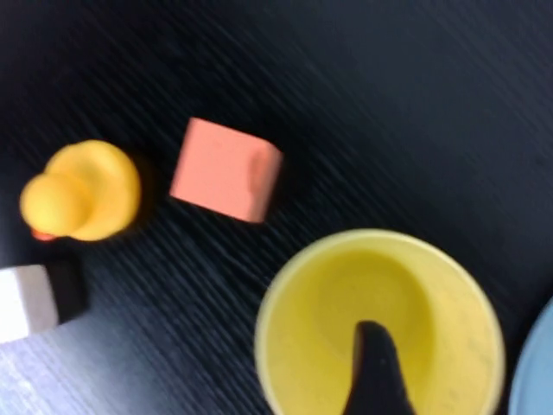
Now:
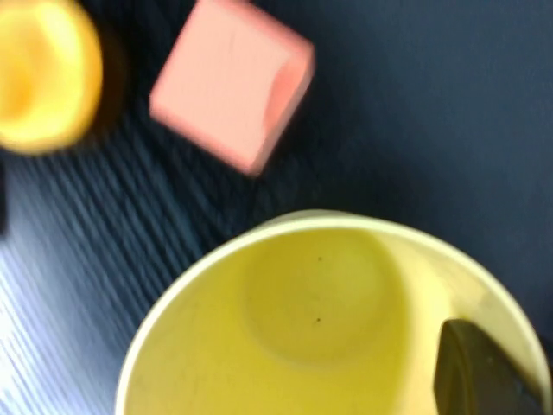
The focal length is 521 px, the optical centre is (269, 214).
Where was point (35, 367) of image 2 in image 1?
[128, 399]
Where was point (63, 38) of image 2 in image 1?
[107, 164]
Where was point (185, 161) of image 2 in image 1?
[204, 226]
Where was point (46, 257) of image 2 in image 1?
[121, 316]
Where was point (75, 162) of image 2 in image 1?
[129, 244]
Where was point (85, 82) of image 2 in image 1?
[127, 189]
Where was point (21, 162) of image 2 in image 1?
[92, 252]
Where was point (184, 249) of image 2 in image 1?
[216, 289]
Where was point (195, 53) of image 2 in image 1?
[195, 157]
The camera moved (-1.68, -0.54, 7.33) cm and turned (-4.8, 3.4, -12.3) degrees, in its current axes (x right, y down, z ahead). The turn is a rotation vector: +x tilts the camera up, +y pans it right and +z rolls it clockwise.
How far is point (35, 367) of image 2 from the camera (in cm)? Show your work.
Same point in image 1: (128, 399)
Lens distortion: small
Corrected for the turn = (128, 399) rotated by (4.8, -3.4, 12.3) degrees = (66, 318)
Disparity in y = 318 - 367 = -49 px
Pixels from centre = 318 - 214 = 104 px
Depth = (focal length · move down - pixels from centre · move ahead) / disparity = (521 · (-0.54) - 104 · 7.33) / (-49) = (-281.34 - 762.32) / (-49) = -1043.66 / (-49) = 21.3 cm
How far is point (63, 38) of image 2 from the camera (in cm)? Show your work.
Same point in image 1: (107, 164)
Lens distortion: small
Corrected for the turn = (107, 164) rotated by (4.8, -3.4, 12.3) degrees = (90, 80)
Disparity in y = 80 - 38 = 42 px
Pixels from centre = 80 - 214 = -134 px
Depth = (focal length · move down - pixels from centre · move ahead) / disparity = (521 · (-0.54) - (-134) · 7.33) / 42 = (-281.34 - (-982.22)) / 42 = 700.88 / 42 = 16.7 cm
